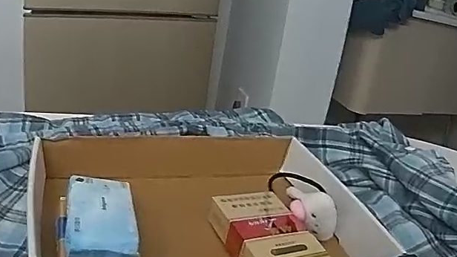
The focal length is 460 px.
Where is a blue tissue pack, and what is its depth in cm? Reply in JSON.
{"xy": [100, 212], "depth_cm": 27.0}
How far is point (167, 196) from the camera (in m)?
0.38
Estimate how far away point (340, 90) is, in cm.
164.7
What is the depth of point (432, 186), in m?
0.38
